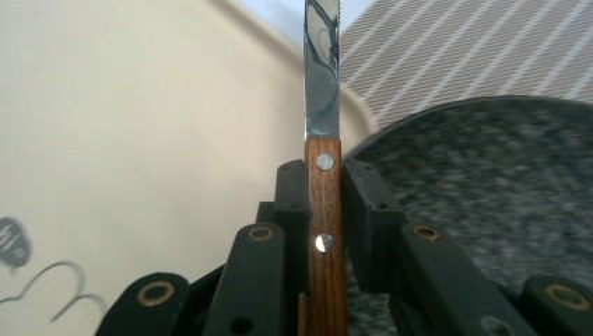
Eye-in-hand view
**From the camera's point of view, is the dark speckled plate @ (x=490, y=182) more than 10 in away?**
Nope

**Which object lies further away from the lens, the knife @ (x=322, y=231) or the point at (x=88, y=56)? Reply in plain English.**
The point at (x=88, y=56) is the more distant one.

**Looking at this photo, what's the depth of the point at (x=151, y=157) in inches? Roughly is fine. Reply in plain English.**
It's about 7 in away.

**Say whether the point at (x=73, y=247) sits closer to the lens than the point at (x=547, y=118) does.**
Nope

